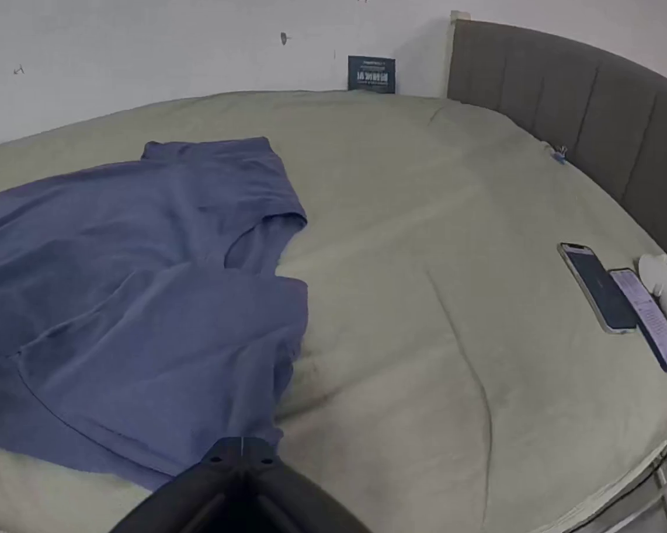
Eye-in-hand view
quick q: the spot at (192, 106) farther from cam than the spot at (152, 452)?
Yes.
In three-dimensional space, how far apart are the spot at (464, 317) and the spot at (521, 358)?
6.5cm.
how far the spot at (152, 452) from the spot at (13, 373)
15.0cm.
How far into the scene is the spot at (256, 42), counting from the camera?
93.7cm.
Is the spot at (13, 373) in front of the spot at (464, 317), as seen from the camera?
Yes.
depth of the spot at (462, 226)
39.3cm.
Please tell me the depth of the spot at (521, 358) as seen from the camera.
26.1cm.
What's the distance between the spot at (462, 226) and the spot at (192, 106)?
80.0cm.
